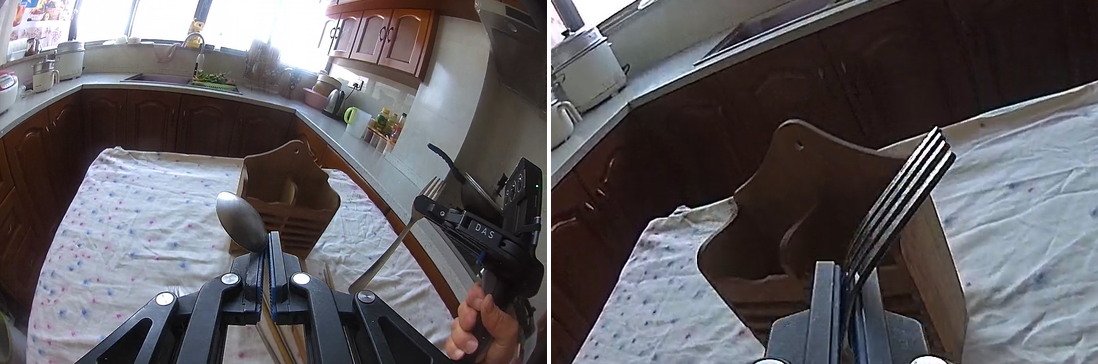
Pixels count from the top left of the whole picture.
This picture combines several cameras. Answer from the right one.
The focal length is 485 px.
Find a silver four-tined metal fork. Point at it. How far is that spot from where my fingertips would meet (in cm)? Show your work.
Where the fingertips would meet: at (843, 283), depth ≈ 12.9 cm
Silver four-tined metal fork: at (904, 197), depth ≈ 11.3 cm
Forward = object depth − fingertip depth = 11.3 − 12.9 = -1.6 cm
Right of the fingertips ≈ 1.4 cm
Down from the fingertips ≈ -2.5 cm
Total distance = √(forward² + right² + down²) = √((-1.6)² + 1.4² + (-2.5)²) = 3.3 cm
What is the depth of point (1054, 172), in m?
0.436
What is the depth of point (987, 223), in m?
0.423
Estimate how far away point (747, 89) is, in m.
1.425
